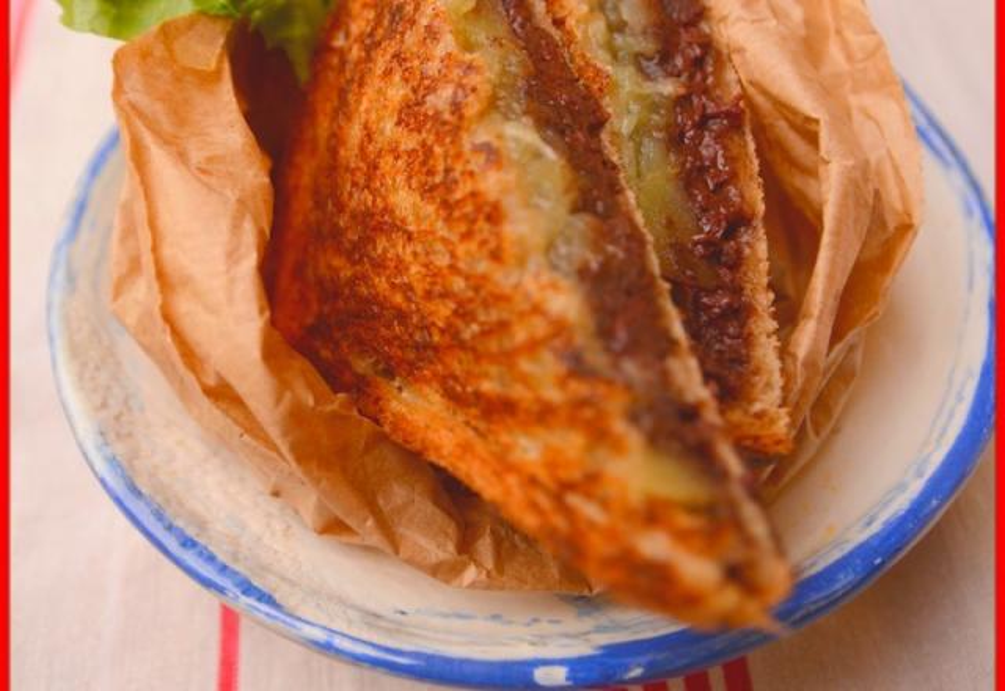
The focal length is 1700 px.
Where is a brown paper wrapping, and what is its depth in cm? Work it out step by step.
Location: (234, 333)
Edge pixels: (116, 55), (451, 583)
Size in pixels = √((451 − 116)² + (583 − 55)²) = 625 px
True size ≈ 11.0 cm
Distance from the camera = focal length × true size / size in pixels = 1700 × 11.0 / 625 = 29.9 cm
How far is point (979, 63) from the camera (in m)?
0.392
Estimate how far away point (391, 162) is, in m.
0.305
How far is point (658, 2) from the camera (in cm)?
31.3
